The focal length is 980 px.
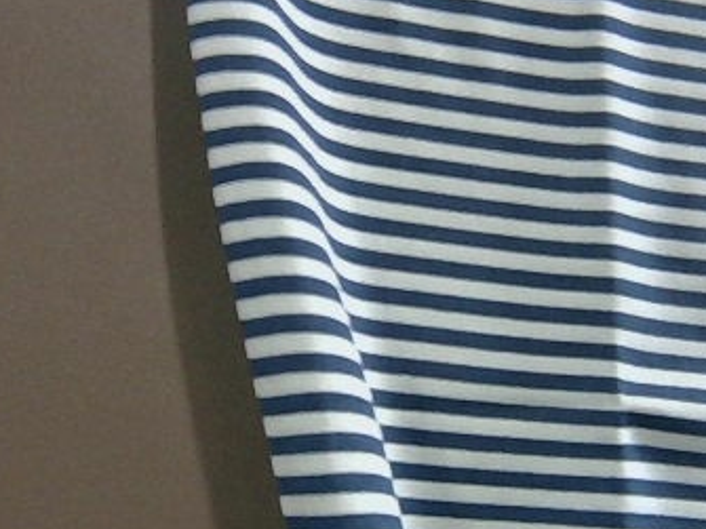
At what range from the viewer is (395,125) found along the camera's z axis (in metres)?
0.192

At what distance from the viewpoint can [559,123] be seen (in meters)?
0.197

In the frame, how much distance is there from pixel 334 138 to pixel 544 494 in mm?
79

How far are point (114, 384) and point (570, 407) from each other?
85mm

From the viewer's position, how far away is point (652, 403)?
0.622ft

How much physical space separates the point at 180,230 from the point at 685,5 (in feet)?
0.373

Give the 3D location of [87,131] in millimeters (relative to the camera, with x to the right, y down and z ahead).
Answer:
(-48, -24, 180)

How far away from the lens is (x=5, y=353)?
6.80 inches

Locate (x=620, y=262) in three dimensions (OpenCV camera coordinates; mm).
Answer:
(53, 0, 194)

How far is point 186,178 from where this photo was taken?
18.1cm

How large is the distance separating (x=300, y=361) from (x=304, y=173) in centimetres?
3.5

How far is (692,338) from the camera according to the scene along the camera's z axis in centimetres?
19.5

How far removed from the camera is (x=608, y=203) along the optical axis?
0.640 feet

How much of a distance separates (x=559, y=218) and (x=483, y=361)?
32 mm

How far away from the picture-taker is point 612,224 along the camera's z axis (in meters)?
0.195

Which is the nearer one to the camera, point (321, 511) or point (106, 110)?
point (321, 511)

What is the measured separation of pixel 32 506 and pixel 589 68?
13.5cm

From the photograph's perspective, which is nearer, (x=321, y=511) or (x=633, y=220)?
(x=321, y=511)

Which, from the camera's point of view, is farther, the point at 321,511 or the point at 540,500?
the point at 540,500

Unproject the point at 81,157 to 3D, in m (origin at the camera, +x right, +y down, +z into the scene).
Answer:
(-0.049, -0.019, 0.179)

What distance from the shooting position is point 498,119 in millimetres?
195
